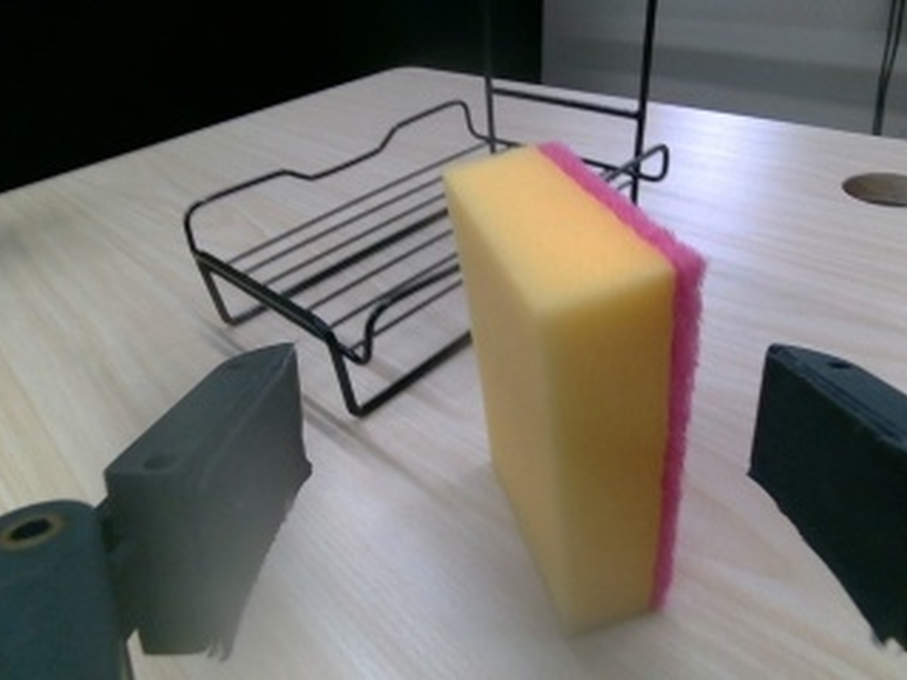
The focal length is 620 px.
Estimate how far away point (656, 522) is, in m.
0.141
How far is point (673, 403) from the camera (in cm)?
11.9
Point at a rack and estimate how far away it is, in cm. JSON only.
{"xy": [327, 253], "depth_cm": 35.4}
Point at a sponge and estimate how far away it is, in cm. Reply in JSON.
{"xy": [582, 276], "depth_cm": 10.4}
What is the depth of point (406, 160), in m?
0.467
